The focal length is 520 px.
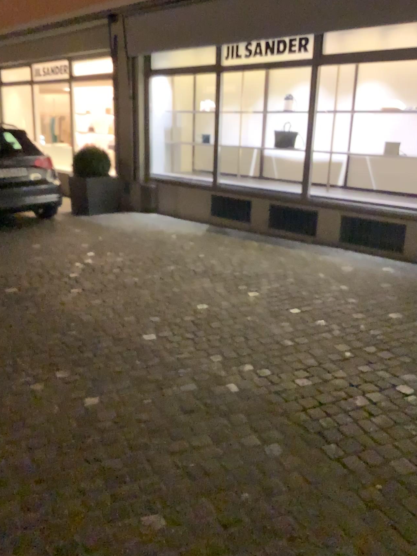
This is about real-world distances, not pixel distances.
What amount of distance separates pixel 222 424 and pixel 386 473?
76 centimetres

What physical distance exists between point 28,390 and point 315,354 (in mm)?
1691

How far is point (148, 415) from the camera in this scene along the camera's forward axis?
261 centimetres

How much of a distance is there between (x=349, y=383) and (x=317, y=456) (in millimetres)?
725

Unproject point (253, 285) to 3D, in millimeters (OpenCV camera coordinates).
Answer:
(396, 67, 4560)

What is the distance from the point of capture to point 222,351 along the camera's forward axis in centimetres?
333

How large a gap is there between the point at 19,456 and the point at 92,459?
321mm

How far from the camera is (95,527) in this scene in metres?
1.88

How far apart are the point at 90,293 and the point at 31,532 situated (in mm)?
2710

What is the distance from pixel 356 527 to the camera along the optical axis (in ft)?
6.16

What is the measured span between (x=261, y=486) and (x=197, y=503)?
267mm

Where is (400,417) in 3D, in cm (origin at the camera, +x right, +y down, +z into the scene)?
(94, 68, 256)

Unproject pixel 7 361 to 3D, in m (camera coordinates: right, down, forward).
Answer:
(-1.23, 0.51, 3.22)

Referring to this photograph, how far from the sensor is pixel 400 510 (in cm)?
196

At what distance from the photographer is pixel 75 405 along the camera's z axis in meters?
2.70

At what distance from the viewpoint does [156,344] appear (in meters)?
3.44

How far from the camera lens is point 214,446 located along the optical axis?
2350mm

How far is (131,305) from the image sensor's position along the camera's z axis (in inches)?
163
